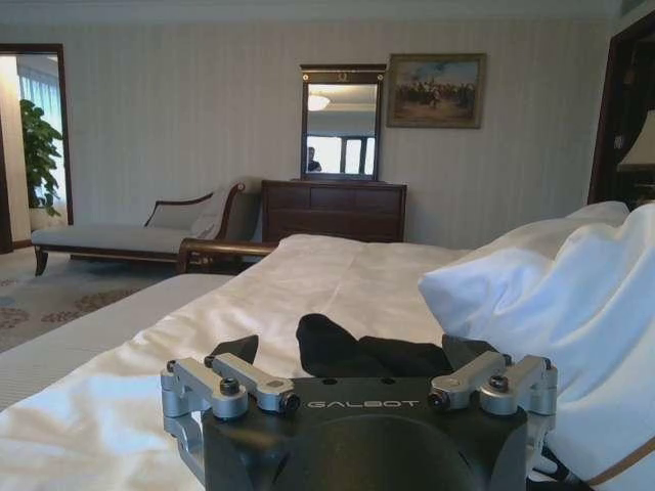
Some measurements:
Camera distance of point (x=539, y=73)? roughly 3.3m
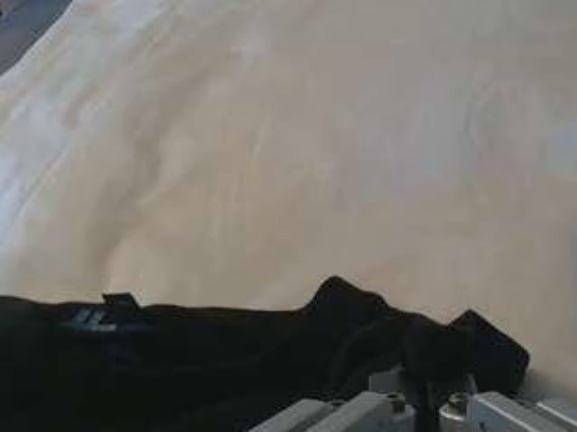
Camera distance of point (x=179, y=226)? roughly 0.4m
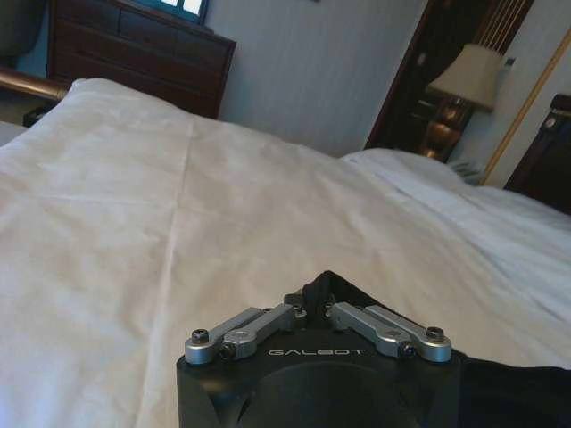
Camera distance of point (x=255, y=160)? roughly 0.9m
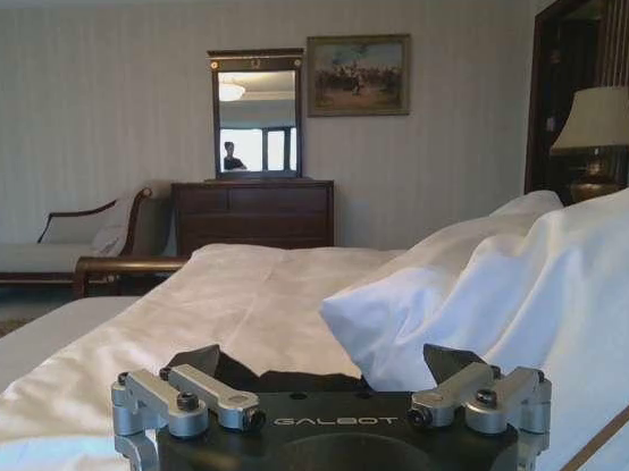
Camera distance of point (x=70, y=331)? roughly 1.3m
